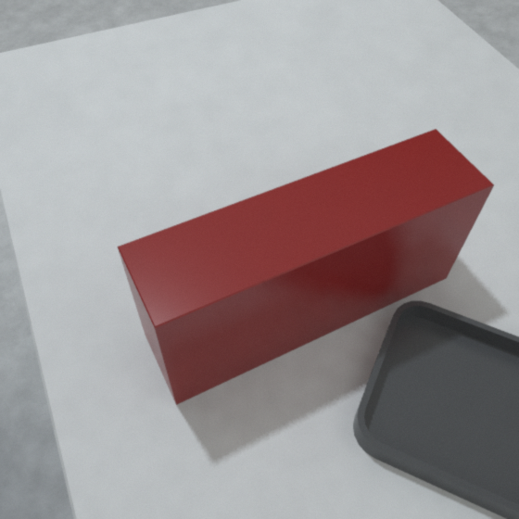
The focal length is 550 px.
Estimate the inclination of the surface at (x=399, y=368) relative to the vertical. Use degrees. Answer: roughly 90 degrees
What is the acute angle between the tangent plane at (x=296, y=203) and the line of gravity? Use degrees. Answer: roughly 90 degrees
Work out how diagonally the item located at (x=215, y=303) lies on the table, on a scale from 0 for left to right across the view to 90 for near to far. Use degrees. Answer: roughly 27 degrees
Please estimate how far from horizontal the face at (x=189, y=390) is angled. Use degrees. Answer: roughly 90 degrees
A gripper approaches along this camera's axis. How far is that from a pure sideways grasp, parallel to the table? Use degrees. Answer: roughly 54 degrees
